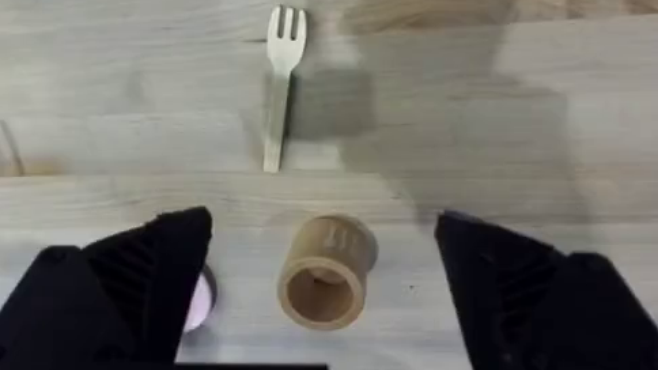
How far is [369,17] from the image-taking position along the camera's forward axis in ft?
1.021

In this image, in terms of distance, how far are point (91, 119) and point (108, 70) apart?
0.133 feet

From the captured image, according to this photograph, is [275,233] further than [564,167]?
Yes

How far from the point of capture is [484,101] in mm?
323

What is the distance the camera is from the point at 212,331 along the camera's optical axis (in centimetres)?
42.4

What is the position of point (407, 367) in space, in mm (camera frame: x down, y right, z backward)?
(152, 65, -414)

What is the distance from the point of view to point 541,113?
0.322m

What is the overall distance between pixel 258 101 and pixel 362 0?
95 mm

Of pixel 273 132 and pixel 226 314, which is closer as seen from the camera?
pixel 273 132

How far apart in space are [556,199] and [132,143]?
30.4 cm

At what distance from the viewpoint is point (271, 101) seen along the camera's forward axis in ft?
1.106

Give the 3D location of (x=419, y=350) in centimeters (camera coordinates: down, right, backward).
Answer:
(13.5, 7.3, -40.6)

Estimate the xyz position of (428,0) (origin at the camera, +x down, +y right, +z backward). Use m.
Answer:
(-0.112, 0.061, -0.304)

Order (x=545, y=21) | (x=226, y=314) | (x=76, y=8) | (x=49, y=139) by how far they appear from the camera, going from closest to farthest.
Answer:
1. (x=545, y=21)
2. (x=76, y=8)
3. (x=49, y=139)
4. (x=226, y=314)

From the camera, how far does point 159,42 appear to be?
13.11 inches

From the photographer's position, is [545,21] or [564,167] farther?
[564,167]

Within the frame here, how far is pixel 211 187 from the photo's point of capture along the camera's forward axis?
0.370 metres

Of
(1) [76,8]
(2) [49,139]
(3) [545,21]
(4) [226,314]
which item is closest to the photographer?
(3) [545,21]

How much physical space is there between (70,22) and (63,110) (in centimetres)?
6.5

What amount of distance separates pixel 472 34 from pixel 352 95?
0.083m

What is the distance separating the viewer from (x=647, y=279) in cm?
35.8

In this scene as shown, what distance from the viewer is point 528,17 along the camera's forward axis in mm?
301

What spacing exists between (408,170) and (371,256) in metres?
0.074
